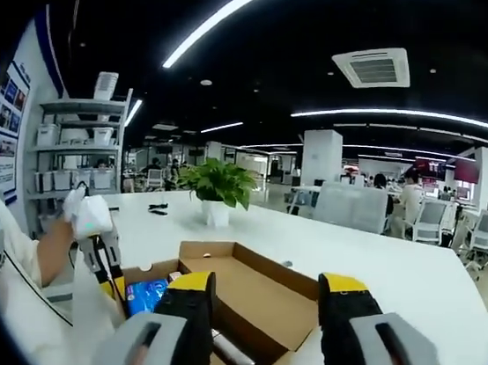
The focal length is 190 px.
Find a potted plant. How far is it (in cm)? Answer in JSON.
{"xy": [218, 187], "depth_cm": 81.3}
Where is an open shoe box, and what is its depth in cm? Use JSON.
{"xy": [268, 302], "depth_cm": 26.4}
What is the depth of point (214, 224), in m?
0.876
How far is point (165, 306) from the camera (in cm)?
6.5
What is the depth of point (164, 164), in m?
5.173
